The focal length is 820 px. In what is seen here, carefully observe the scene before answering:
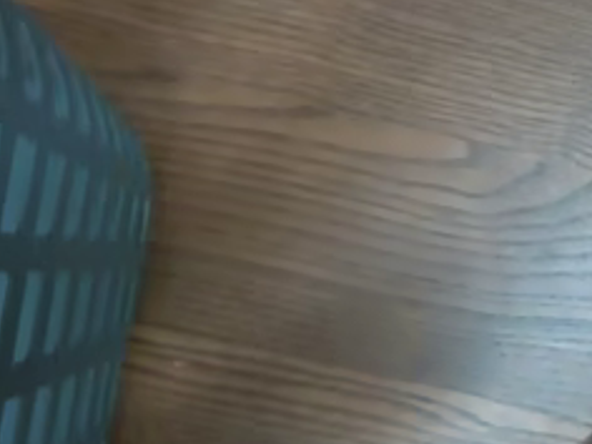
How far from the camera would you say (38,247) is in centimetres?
25.7

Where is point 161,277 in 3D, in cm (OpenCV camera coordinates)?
(-6.1, 2.7, 41.8)

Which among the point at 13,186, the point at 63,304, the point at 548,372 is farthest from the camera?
the point at 548,372

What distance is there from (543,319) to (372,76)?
0.148 metres

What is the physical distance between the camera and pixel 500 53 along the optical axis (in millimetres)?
403

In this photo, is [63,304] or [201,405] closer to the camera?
[63,304]

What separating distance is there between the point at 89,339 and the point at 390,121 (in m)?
0.172

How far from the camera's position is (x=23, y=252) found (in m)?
0.246

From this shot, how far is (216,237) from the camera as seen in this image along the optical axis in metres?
0.416

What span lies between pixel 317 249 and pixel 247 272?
0.116 feet

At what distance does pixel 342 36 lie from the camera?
415mm

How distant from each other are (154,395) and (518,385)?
0.575 feet

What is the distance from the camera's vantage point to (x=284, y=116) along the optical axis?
416mm

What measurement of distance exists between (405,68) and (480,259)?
0.102 m

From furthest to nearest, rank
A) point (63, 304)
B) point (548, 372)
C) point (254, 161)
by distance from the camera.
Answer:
point (254, 161), point (548, 372), point (63, 304)

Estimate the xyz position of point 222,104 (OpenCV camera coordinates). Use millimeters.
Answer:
(-33, -57, 420)

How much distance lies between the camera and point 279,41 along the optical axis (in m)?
0.419

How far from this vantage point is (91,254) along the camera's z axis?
1.039 ft

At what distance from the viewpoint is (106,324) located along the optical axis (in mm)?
355

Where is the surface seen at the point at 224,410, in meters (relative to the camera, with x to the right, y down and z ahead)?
(-0.032, 0.091, 0.409)

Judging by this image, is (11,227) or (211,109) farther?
(211,109)

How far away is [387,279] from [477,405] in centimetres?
7.6

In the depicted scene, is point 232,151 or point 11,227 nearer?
point 11,227
